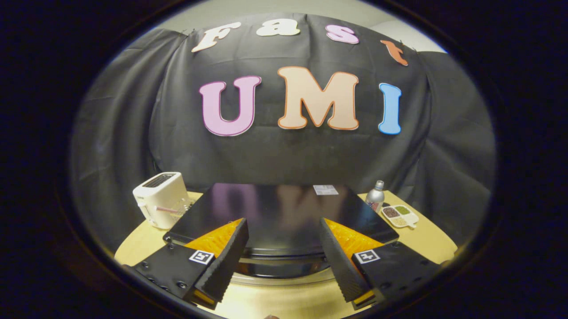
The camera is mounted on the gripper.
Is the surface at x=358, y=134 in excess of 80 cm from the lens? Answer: No
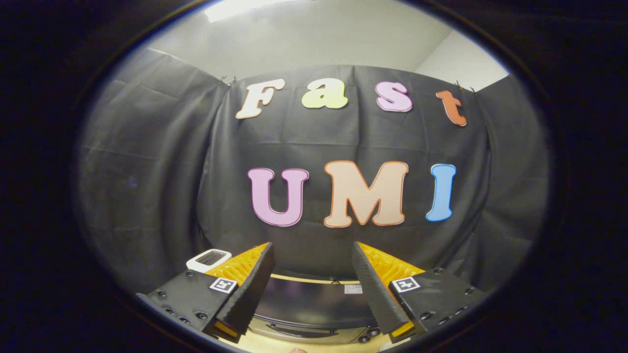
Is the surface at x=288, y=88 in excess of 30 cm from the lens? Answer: Yes
